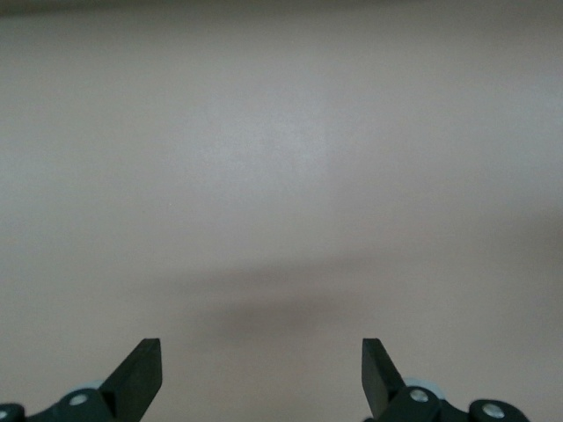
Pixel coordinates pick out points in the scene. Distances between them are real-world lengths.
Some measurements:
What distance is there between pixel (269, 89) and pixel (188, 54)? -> approximately 14.4 cm
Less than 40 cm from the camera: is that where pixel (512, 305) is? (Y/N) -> N
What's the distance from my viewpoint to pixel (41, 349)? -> approximately 58.5 cm
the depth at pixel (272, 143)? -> approximately 57.5 cm
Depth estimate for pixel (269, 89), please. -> approximately 56.8 cm
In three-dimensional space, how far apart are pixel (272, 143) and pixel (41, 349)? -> approximately 53.4 cm
